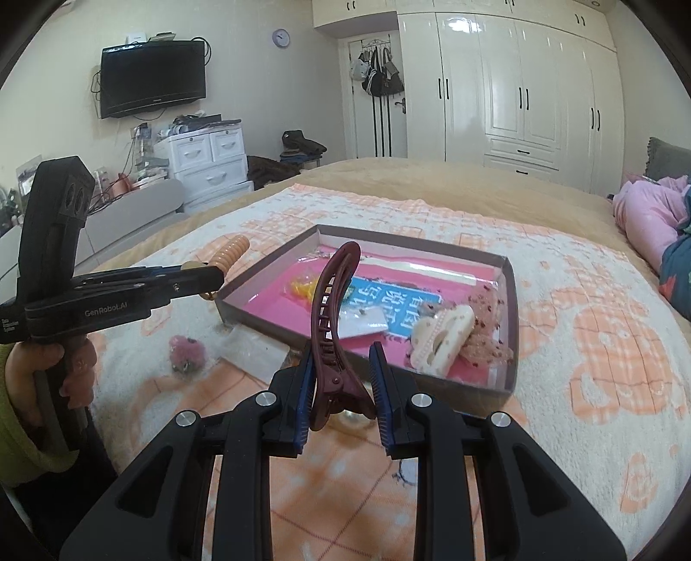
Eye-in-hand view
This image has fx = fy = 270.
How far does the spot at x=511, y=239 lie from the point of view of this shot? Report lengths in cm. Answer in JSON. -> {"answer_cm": 42.3}
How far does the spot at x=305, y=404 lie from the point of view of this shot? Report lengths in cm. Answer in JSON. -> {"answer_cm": 8.1}
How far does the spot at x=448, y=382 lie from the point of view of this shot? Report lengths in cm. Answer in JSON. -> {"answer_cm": 16.6}
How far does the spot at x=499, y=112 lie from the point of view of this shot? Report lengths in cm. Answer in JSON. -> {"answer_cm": 174.7}
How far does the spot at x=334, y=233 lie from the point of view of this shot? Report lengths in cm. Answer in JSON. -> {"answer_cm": 42.2}
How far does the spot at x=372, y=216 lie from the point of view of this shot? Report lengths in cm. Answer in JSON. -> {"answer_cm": 54.8}
